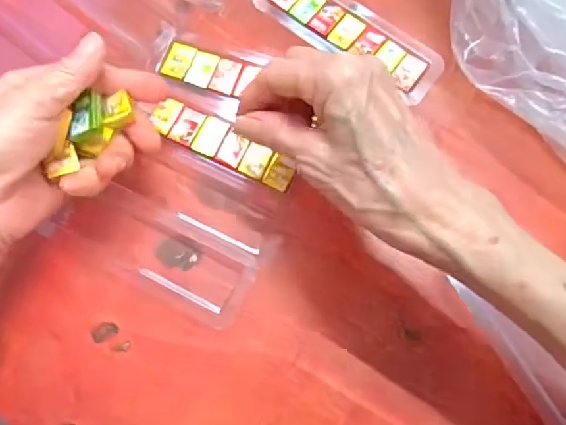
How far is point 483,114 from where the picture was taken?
1.146 ft

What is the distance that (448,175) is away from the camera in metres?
0.22

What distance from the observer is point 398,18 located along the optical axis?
0.36 meters

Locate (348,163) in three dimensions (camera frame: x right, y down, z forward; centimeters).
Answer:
(2.8, -2.2, 22.0)

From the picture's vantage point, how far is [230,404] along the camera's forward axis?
28.7 cm

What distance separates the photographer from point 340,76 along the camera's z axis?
21.5 cm

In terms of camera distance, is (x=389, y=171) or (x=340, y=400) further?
(x=340, y=400)

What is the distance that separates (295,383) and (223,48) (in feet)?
0.72

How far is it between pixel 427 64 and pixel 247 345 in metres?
0.22

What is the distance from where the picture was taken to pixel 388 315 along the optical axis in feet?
1.01

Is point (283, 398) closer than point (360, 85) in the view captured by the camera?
No

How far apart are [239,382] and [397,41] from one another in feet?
0.80

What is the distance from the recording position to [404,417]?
0.29 m

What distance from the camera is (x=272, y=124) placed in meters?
0.25

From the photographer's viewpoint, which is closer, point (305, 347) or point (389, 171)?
point (389, 171)

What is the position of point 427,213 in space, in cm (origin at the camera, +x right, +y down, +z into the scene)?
(5.9, 0.0, 20.9)

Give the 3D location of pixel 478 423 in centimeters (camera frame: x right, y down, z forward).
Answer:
(10.8, 11.5, 29.0)

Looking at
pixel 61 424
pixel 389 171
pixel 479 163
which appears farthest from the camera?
pixel 479 163

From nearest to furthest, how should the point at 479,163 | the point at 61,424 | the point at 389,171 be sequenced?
the point at 389,171 → the point at 61,424 → the point at 479,163

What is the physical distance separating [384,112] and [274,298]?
5.37 inches

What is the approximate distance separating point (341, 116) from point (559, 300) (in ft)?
0.37

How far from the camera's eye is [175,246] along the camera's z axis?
12.42 inches

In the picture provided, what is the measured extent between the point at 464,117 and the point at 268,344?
199 mm
